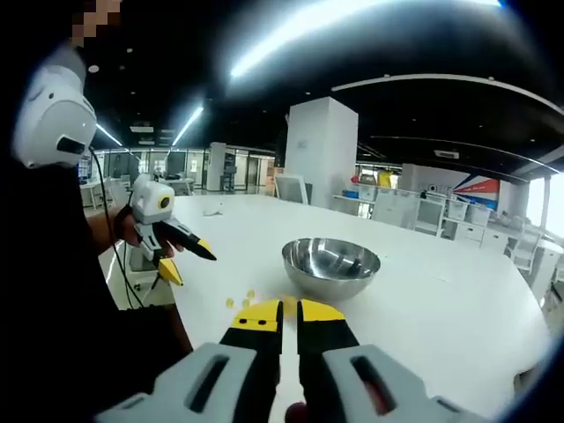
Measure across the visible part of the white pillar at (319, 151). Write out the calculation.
Real size ≈ 142.9 cm
Edge pixels: (286, 149), (355, 155)
Apparent size = √((355 − 286)² + (155 − 149)²) = 69 px
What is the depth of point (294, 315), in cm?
29.1
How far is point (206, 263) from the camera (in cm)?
43.7
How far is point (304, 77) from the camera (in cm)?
256.0
